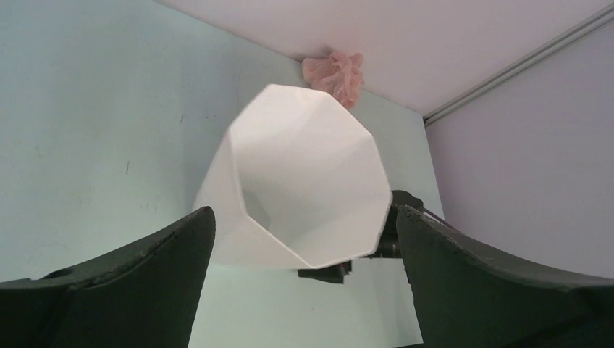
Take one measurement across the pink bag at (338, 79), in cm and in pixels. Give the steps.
Real size ≈ 15.2 cm
Endpoints: (305, 79), (363, 79)
Size in pixels = 363 − 305 = 58 px
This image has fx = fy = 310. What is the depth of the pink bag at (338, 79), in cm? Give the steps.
Distance from the camera = focal length × real size ÷ size in pixels = 310 × 15.2 ÷ 58 = 81.2 cm
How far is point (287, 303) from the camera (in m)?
0.582
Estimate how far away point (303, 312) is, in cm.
59.3
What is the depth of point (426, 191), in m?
0.955
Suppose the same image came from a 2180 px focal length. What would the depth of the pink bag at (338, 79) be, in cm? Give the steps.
Distance from the camera = focal length × real size ÷ size in pixels = 2180 × 15.2 ÷ 58 = 571.3 cm
